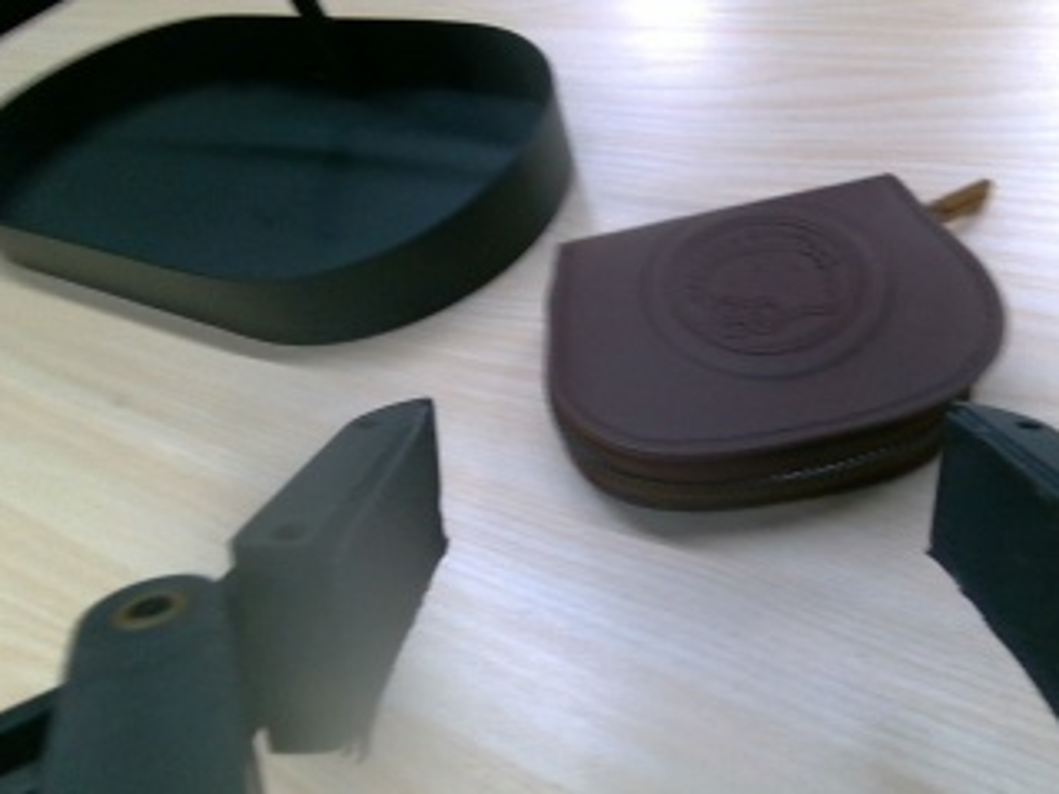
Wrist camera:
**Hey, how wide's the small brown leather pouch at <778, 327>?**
~10.4 centimeters

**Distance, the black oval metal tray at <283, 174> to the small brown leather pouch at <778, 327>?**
~23.8 centimeters

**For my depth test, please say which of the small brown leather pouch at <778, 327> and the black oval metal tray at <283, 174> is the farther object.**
the black oval metal tray

